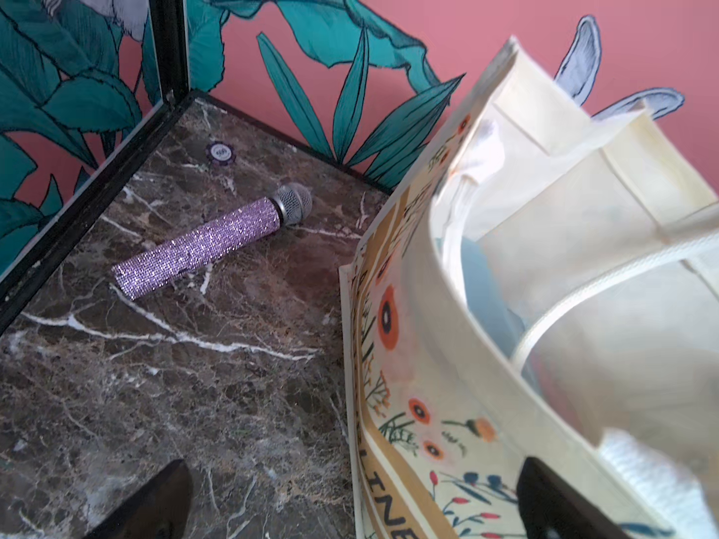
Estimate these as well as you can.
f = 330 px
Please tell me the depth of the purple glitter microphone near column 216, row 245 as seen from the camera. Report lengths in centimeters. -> Approx. 38 centimeters
